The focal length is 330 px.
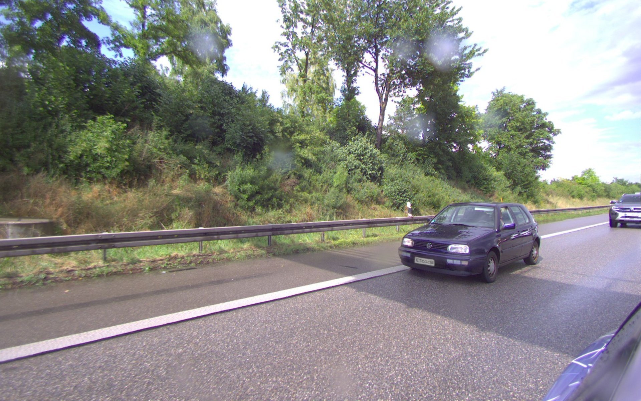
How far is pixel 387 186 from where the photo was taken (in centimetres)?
1841

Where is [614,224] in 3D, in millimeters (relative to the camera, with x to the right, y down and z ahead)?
(16643, 1482, 18519)

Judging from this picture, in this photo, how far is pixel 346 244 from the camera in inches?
401

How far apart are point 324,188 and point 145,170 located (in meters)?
7.80

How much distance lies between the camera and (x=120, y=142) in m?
10.9

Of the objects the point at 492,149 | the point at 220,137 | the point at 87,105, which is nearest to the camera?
the point at 87,105

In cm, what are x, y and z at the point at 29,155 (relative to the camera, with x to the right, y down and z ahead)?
(-827, -113, 957)

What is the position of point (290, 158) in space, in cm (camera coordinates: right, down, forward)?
(-122, -173, 1555)

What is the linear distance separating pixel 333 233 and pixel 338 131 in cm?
1027

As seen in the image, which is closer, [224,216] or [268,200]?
[224,216]

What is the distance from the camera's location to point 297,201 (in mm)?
14298

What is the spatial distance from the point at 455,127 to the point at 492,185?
6.07 meters

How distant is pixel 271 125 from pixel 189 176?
198 inches

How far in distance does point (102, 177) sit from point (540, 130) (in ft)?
127

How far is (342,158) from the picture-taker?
59.6 feet

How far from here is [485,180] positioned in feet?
92.7

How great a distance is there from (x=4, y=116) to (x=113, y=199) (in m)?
3.81

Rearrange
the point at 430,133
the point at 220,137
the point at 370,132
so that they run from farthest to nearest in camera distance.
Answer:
the point at 430,133 > the point at 370,132 > the point at 220,137

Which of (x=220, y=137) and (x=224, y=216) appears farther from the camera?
(x=220, y=137)

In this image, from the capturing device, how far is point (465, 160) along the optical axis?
32344 millimetres

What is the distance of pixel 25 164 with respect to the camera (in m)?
9.62

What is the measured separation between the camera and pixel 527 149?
1316 inches

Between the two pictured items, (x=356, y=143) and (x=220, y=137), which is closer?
(x=220, y=137)
